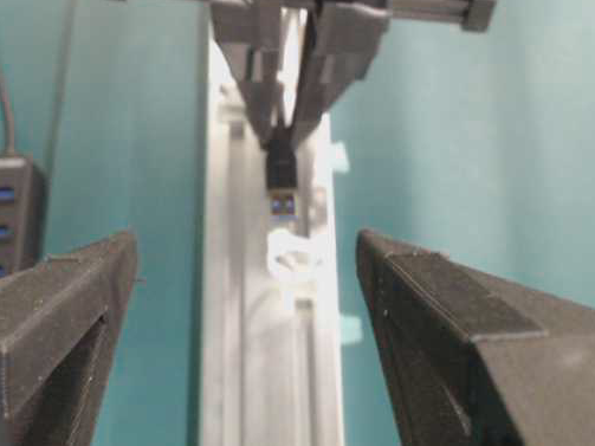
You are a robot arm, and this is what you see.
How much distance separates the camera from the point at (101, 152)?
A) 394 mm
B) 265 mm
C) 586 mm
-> A
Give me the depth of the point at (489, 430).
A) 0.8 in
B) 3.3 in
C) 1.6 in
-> B
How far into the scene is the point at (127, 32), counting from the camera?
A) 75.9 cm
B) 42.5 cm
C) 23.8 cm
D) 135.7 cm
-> B
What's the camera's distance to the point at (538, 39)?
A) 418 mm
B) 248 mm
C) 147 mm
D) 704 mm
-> A
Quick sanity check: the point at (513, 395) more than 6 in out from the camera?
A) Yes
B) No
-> B
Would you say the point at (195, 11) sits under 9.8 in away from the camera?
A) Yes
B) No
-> B
